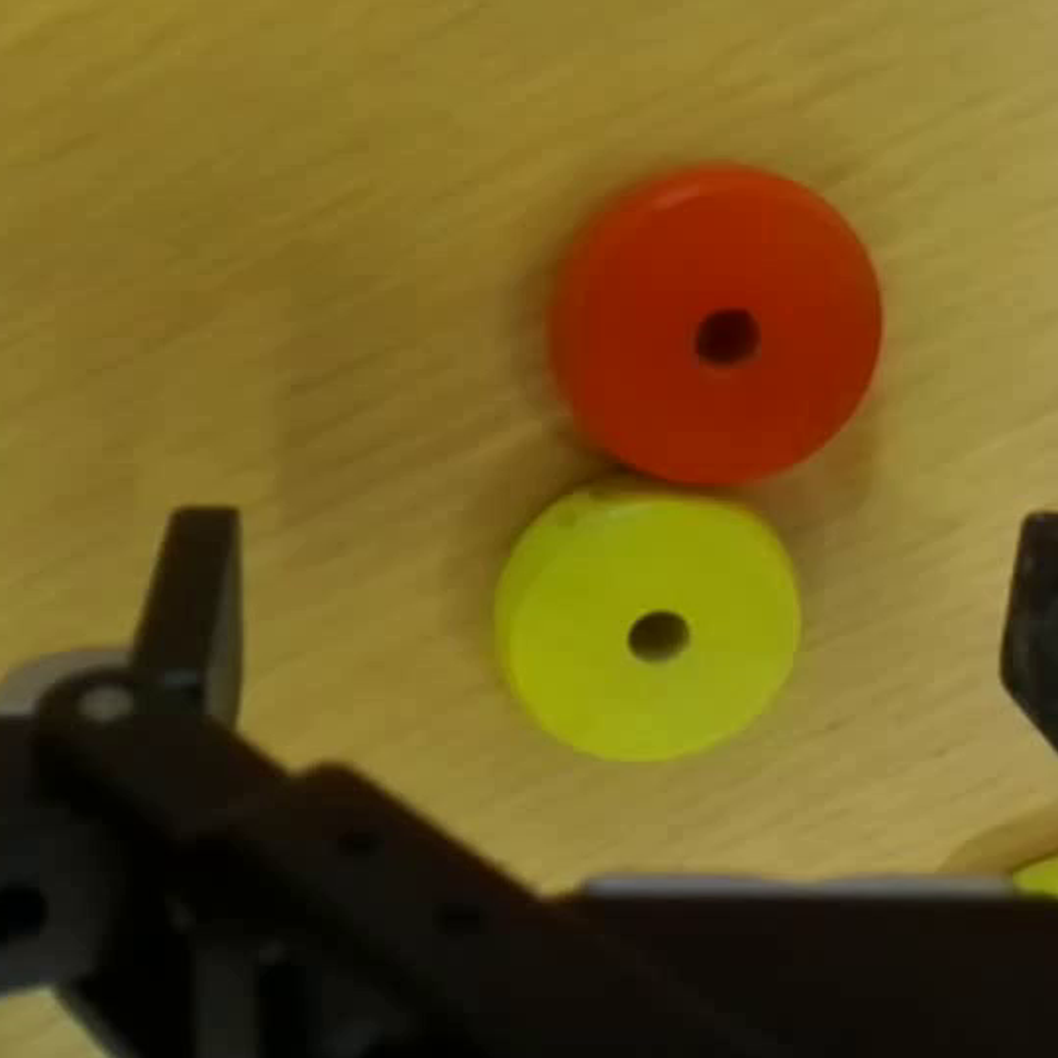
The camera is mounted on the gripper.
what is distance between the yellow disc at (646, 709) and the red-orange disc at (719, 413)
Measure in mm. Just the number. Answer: 40
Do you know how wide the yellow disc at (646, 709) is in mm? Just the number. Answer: 37
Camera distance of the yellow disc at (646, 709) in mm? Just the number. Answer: 176
